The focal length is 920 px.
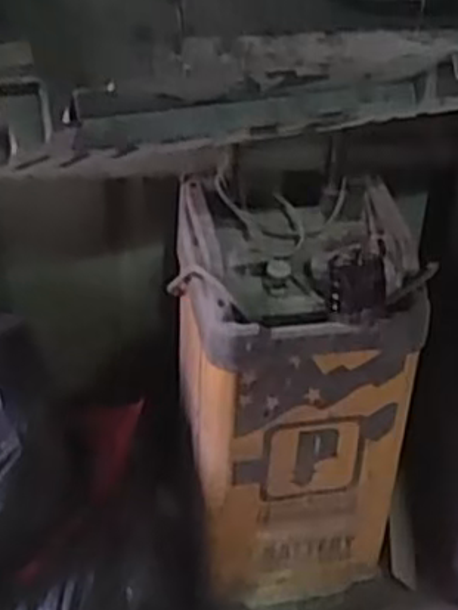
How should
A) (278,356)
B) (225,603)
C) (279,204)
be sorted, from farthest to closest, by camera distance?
(225,603) > (279,204) > (278,356)

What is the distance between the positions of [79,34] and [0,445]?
55.3cm

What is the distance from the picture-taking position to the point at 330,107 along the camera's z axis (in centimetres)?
80.2

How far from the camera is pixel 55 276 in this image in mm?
1492

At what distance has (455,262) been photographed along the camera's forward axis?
1.287m

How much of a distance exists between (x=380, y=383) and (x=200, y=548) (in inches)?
20.88

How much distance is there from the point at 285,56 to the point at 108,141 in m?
0.229

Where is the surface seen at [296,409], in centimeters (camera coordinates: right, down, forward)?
(9.1, 14.3, 124.4)

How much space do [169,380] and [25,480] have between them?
39.9 cm

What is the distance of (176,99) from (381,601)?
104.8 cm

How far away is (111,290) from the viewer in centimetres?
152.3

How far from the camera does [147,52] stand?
849 millimetres

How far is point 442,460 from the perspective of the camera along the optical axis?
1.360m

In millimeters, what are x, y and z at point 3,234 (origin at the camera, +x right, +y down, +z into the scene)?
(-338, -105, 1437)

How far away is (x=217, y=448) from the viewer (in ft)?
4.149

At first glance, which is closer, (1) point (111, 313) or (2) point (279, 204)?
(2) point (279, 204)

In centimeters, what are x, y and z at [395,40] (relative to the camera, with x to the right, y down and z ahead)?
(16.7, -26.4, 93.4)

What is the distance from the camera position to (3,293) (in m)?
1.490

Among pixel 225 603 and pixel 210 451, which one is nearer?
pixel 210 451

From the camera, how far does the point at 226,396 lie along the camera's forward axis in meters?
1.226

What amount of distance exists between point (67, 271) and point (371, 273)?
569 mm

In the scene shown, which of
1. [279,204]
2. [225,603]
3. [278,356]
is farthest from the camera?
[225,603]
